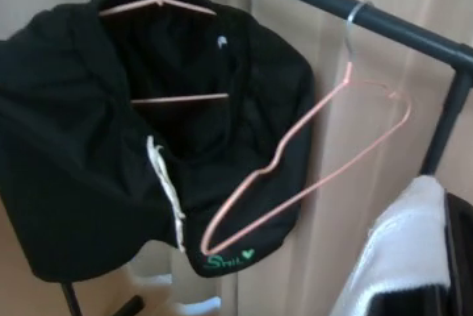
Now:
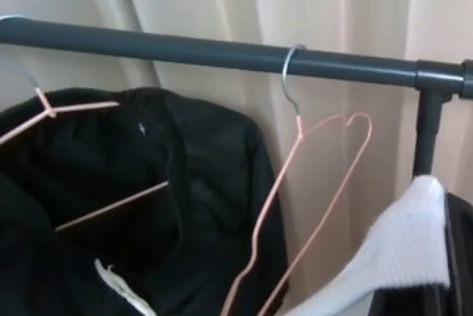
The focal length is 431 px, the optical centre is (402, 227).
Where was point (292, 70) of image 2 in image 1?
[357, 21]
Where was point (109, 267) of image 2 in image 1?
[158, 148]
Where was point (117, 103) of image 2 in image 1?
[214, 12]
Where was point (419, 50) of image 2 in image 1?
out of view
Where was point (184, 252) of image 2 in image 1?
[221, 160]
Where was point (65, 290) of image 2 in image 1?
[116, 150]
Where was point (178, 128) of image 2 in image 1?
[252, 52]
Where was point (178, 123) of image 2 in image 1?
[253, 48]
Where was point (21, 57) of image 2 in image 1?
out of view
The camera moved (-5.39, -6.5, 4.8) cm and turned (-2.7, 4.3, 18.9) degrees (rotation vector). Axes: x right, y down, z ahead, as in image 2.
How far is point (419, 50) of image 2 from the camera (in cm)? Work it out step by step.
In image 1: out of view, so can't triangulate
Estimated depth ≈ 64.0 cm
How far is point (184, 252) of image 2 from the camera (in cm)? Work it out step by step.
In image 1: (221, 160)
Lens distortion: small
Corrected for the turn = (221, 160) rotated by (2.7, -4.3, -18.9) degrees = (165, 207)
Parallax in y = 207 - 252 = -45 px
Pixels from centre = 207 - 227 = -20 px
Depth = (focal length · move down - pixels from centre · move ahead) / parallax = (431 · (-6.5) - (-20) · 4.8) / (-45) = (-2801.5 - (-96)) / (-45) = -2705.5 / (-45) = 60.1 cm
